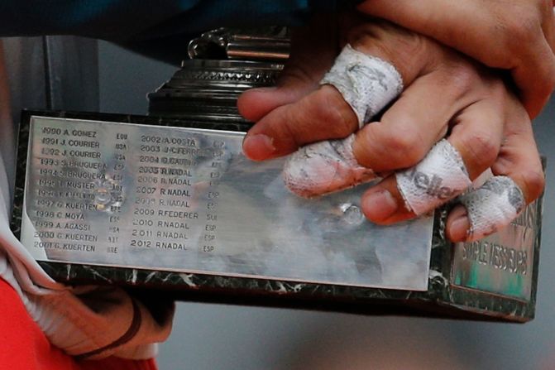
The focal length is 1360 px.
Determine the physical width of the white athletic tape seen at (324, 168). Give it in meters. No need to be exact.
About 0.02m
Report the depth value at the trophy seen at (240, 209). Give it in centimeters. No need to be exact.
About 59cm
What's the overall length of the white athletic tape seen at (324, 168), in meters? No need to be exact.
About 0.04m
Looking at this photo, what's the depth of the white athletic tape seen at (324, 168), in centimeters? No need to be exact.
About 56cm
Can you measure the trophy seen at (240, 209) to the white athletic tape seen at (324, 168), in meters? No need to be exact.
About 0.05m
